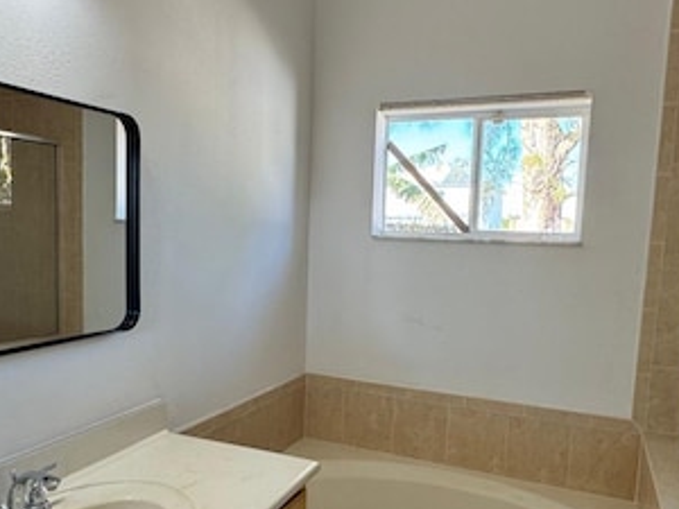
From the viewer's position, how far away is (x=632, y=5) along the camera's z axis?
217 centimetres

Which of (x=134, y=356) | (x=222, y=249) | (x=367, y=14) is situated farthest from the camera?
(x=367, y=14)

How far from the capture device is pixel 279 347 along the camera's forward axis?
2525 mm

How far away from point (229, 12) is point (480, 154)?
113 cm

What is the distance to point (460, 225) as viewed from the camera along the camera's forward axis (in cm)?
252

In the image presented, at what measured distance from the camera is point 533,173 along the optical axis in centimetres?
240

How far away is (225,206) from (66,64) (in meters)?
0.74

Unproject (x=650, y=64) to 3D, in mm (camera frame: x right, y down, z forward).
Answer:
(1120, -675, 2151)

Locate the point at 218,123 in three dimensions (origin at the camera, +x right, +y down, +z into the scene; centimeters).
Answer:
(-42, -45, 206)

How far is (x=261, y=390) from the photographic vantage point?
7.87 feet

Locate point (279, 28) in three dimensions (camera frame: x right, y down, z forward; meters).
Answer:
(-0.24, -0.90, 2.42)

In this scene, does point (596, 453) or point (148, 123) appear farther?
point (596, 453)

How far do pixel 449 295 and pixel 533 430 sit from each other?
65cm

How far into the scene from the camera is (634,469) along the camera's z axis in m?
2.19

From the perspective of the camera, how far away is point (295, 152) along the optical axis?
101 inches

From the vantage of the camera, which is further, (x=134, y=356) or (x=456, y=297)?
(x=456, y=297)

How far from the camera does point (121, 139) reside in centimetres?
166

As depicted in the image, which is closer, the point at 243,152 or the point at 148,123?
the point at 148,123

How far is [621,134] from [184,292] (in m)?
1.68

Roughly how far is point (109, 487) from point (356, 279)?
1.46 m

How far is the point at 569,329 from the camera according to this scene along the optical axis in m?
2.28

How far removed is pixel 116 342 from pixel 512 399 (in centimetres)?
158

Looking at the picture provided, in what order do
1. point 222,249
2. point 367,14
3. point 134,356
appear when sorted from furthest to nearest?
1. point 367,14
2. point 222,249
3. point 134,356
